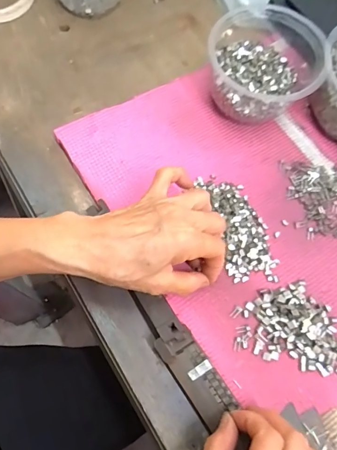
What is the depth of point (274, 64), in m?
0.352
